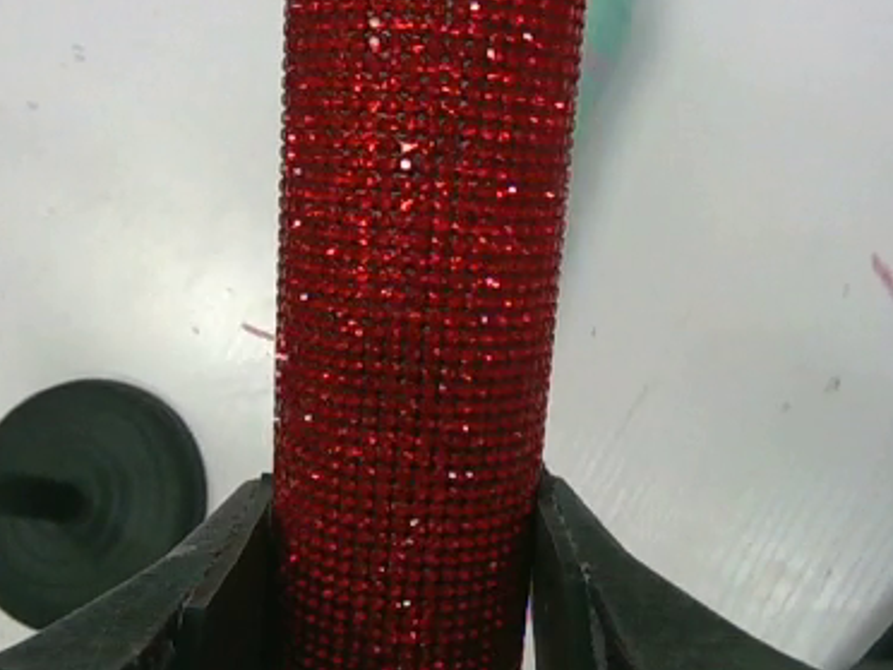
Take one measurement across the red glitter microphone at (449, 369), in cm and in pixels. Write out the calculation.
Real span ≈ 3.5 cm
Edge pixels: (279, 365), (548, 372)
Apparent span = sqrt((548 - 279)^2 + (372 - 365)^2) = 269 px
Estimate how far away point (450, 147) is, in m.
0.110
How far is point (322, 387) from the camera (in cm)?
11.8
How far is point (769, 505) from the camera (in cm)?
35.4
